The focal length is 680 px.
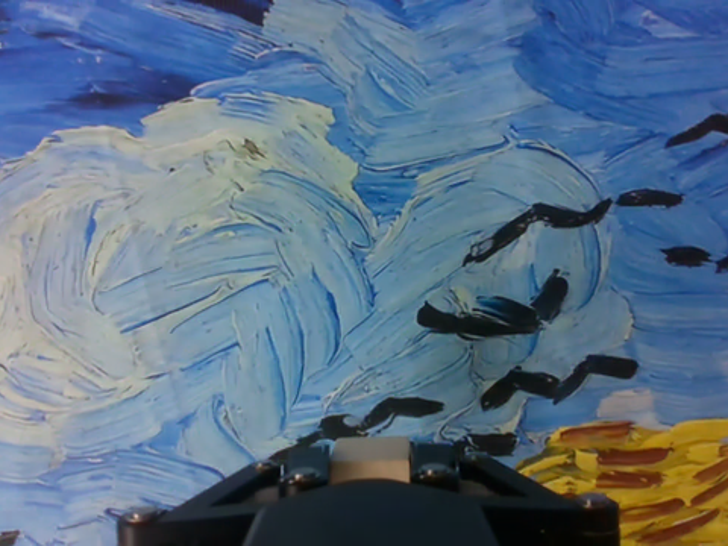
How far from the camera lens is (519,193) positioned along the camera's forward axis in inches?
12.39

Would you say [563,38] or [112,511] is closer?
[563,38]

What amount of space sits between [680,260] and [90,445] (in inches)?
11.36

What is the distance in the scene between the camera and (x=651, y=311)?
0.32m

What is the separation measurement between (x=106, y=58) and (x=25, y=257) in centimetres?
10.0

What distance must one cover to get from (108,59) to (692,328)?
0.973 ft

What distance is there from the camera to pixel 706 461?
31.7cm

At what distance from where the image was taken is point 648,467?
31.9 centimetres

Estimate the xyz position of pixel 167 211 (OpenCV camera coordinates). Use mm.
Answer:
(-92, -29, 322)

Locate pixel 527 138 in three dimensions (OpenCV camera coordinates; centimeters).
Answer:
(7.5, -6.2, 31.3)

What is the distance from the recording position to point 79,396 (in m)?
0.33

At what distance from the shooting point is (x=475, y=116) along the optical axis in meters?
0.31

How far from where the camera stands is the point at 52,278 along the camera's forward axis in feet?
1.07

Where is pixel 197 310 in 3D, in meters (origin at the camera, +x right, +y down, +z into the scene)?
(-0.078, 0.017, 0.324)

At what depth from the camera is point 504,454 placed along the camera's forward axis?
321mm

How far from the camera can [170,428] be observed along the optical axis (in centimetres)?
32.7

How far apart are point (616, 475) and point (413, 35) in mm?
225

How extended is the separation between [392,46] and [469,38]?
0.116 feet

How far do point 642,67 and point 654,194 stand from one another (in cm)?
5.8
